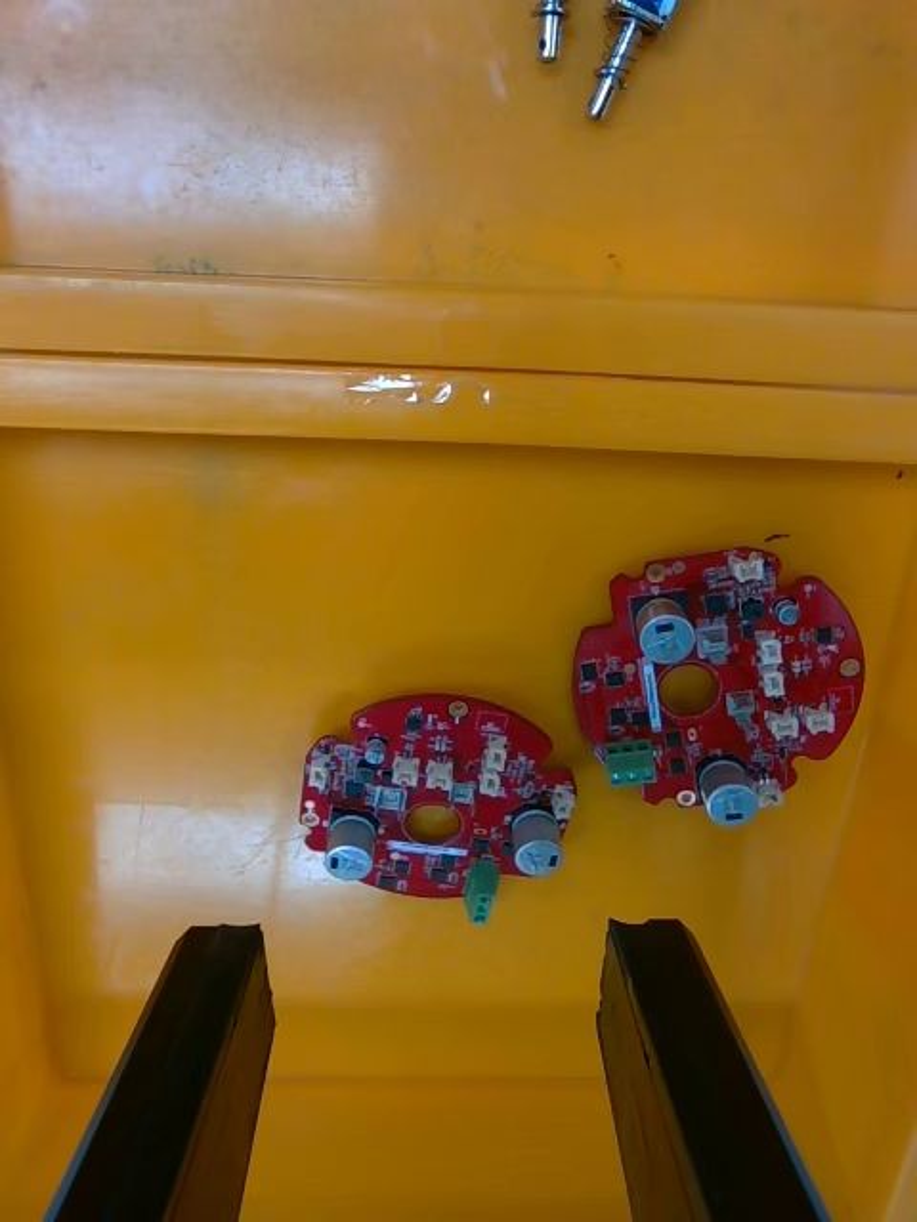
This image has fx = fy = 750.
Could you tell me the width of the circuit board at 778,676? Approximately 8.6 cm.
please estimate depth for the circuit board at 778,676 I'd estimate 23.4 cm.
